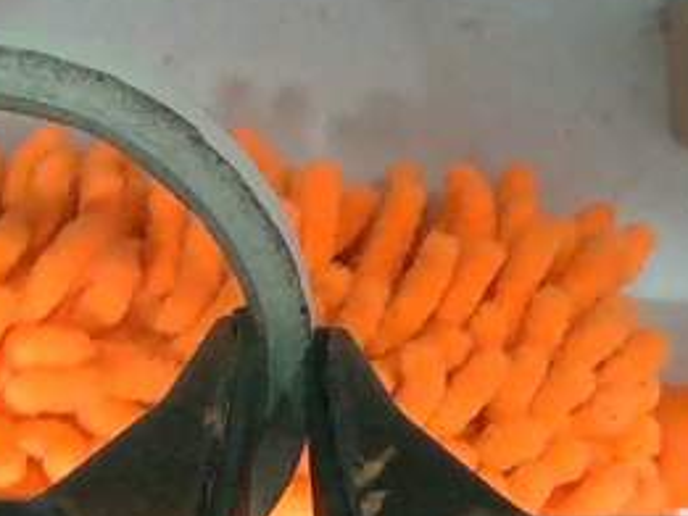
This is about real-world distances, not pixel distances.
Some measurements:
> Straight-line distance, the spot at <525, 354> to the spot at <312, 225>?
4.2 centimeters
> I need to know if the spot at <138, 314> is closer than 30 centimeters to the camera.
Yes
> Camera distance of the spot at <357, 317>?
17.8 centimeters
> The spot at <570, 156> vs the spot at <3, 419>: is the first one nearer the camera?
No
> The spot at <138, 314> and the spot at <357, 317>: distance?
3.8 centimeters
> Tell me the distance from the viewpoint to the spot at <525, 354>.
18.0 centimeters
